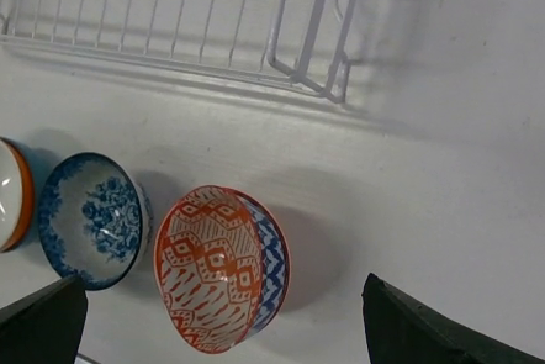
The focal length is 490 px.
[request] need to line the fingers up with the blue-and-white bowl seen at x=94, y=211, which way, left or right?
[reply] Left, that's it.
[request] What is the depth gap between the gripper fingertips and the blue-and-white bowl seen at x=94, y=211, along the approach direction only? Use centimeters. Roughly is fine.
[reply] Still 23 centimeters.
